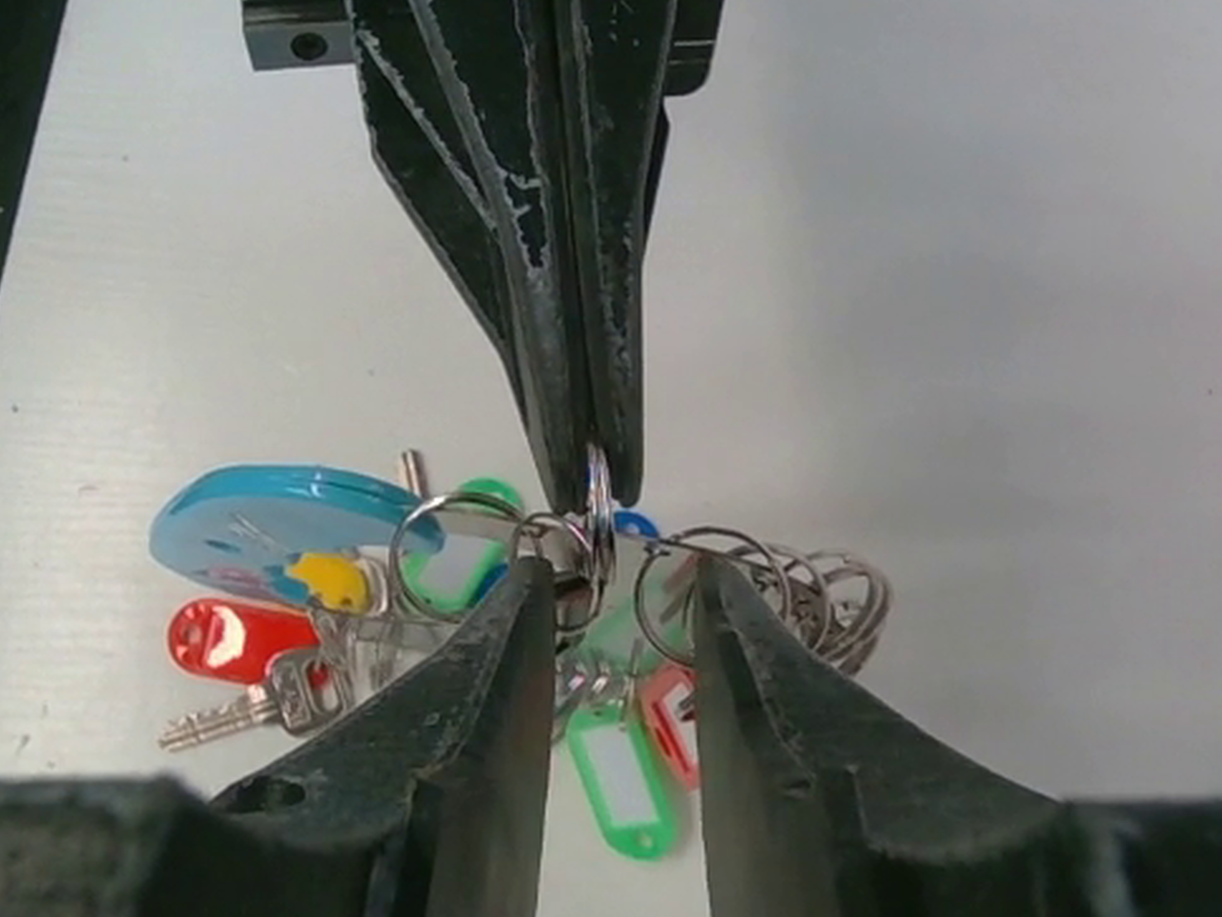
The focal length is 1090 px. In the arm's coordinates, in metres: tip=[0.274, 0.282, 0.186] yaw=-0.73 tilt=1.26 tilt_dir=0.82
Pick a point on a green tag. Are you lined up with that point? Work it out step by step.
Green tag: pixel (607, 741)
Going straight down, the gripper lands at: (585, 739)
Offset right in the image ~ 0.006 m
Offset up in the image ~ -0.002 m
Image right, in the arm's axes = (cos(yaw), sin(yaw)) = (cos(-0.73), sin(-0.73)) = (0.745, -0.667)
Image up, in the arm's axes = (-sin(yaw), cos(yaw)) = (0.667, 0.745)
Move = offset right * image right + offset up * image up = 0.006 * (0.745, -0.667) + (-0.002) * (0.667, 0.745) = (0.003, -0.005) m
New position = tip + move = (0.274, 0.282) + (0.003, -0.005) = (0.277, 0.277) m
Length of the move = sqrt(0.003**2 + (-0.005)**2) = 0.006 m
Lined up (within 0.02 m)? 0.006 < 0.02, so yes
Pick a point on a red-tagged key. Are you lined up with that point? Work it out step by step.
Red-tagged key: pixel (228, 640)
Going straight down, the gripper lands at: (585, 739)
Offset right in the image ~ -0.103 m
Offset up in the image ~ 0.026 m
Image right, in the arm's axes = (cos(yaw), sin(yaw)) = (cos(-0.73), sin(-0.73)) = (0.745, -0.667)
Image up, in the arm's axes = (-sin(yaw), cos(yaw)) = (0.667, 0.745)
Move = offset right * image right + offset up * image up = -0.103 * (0.745, -0.667) + 0.026 * (0.667, 0.745) = (-0.059, 0.088) m
New position = tip + move = (0.274, 0.282) + (-0.059, 0.088) = (0.215, 0.370) m
Length of the move = sqrt((-0.059)**2 + 0.088**2) = 0.106 m
Lined up (within 0.02 m)? 0.106 >= 0.02, so no
